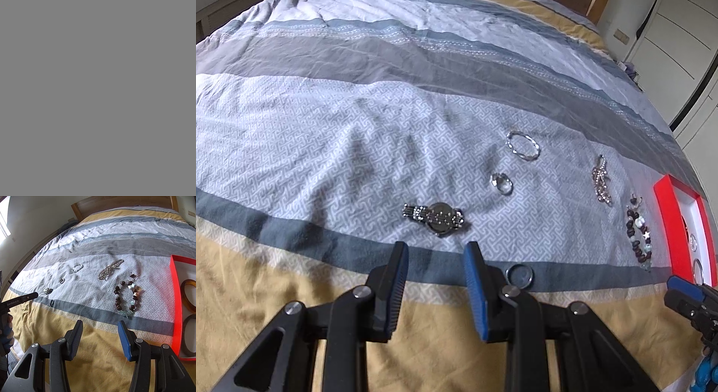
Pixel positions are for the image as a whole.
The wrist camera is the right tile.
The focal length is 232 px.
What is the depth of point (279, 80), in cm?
22.4
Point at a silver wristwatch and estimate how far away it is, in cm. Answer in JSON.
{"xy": [435, 218], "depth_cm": 16.6}
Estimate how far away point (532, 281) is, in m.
0.152
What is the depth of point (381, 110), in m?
0.214
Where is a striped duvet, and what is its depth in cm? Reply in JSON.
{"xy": [296, 130], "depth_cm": 18.4}
